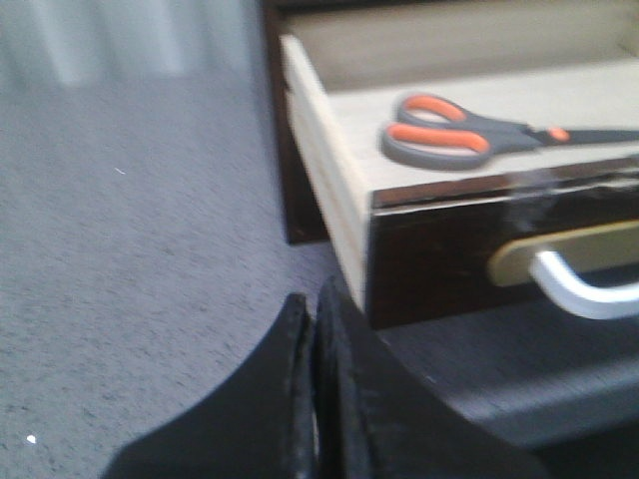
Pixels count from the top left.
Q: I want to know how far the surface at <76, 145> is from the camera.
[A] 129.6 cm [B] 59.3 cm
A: [B]
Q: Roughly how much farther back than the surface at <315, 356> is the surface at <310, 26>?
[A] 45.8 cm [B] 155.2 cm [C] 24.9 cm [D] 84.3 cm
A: [C]
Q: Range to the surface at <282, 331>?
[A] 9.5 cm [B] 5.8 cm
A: [A]
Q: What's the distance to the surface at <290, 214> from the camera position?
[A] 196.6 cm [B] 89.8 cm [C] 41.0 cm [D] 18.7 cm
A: [C]
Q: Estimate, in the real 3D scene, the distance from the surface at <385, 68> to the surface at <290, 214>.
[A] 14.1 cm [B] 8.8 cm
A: [A]
